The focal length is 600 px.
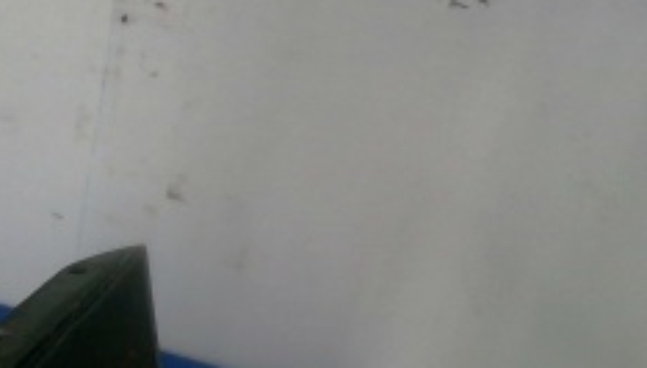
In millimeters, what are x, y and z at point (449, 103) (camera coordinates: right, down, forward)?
(51, -32, 246)

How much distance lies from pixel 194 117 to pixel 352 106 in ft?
0.22

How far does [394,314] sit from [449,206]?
0.178 ft

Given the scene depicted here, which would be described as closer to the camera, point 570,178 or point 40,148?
point 570,178

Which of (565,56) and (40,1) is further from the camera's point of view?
(40,1)

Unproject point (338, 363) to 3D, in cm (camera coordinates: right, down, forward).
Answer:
(0.7, 8.3, 27.1)

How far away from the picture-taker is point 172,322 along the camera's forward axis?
0.28 metres

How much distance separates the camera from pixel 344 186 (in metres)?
0.26

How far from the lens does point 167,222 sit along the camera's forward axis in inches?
10.73

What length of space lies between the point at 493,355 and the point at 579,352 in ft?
0.12

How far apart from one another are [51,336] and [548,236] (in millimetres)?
219

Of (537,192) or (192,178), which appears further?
(192,178)

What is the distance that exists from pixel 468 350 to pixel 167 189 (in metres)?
0.15

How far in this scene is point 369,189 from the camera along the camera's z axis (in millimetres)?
256

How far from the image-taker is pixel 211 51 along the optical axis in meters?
0.26

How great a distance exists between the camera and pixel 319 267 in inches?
10.44

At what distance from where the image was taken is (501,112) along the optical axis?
243 millimetres

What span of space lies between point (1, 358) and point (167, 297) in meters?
0.22

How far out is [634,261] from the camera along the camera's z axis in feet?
0.80

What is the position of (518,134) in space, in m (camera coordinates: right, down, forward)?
(0.079, -0.020, 0.244)

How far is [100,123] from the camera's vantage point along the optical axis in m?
0.27
